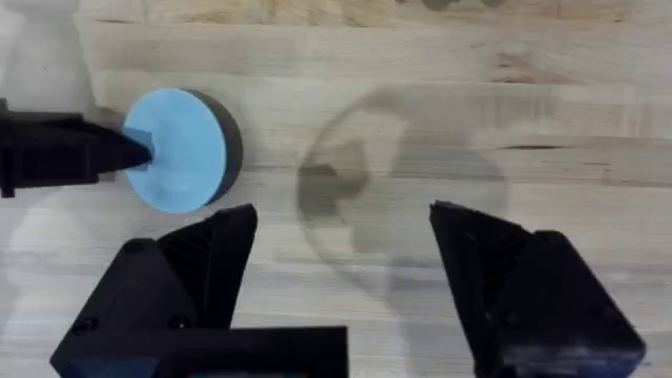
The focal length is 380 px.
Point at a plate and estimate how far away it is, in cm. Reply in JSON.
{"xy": [180, 148], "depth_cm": 35.4}
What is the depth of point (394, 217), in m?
0.372
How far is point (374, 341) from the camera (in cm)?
39.0
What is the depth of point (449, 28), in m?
0.346
